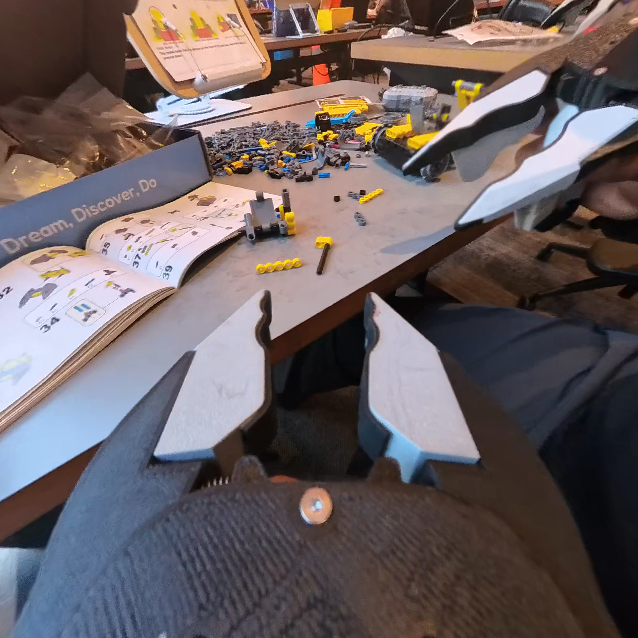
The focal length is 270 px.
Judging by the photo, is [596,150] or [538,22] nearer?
[596,150]

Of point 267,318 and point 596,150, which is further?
point 596,150

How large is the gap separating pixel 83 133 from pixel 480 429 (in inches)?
16.21

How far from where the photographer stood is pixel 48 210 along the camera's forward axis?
0.234 m

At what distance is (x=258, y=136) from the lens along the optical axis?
475 mm

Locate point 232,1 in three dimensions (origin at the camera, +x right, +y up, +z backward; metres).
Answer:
(-0.183, 0.676, -0.569)

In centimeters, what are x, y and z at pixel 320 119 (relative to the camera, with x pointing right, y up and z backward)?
(0.3, 35.3, -47.4)

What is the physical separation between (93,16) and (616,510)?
1.926ft

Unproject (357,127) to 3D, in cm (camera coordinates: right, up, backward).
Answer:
(7.3, 36.4, -50.8)

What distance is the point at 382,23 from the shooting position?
2645mm

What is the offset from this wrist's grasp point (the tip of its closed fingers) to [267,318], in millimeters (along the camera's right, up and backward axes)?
(-23, -15, 31)

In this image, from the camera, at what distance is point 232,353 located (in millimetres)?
91

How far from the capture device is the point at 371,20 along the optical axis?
356.7 cm

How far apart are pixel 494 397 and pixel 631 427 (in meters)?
0.087

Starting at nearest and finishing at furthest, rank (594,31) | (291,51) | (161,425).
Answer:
(161,425) → (594,31) → (291,51)

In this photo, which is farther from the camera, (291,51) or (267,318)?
(291,51)

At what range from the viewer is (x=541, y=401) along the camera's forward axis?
228 mm

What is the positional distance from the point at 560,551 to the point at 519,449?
0.019 meters

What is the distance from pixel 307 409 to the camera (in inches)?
33.46

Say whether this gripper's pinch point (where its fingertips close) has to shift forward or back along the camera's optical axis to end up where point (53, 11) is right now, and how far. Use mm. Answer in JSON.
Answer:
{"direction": "forward", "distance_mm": 103}

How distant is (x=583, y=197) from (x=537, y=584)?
294 millimetres

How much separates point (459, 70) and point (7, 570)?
158.0 centimetres

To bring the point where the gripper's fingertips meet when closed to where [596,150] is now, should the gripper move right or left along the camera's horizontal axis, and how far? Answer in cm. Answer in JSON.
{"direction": "right", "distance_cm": 15.0}

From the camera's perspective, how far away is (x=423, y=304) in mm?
356

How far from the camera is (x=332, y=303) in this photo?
0.683ft

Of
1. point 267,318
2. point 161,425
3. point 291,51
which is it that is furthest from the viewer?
point 291,51

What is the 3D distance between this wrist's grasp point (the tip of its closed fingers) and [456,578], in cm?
12.6
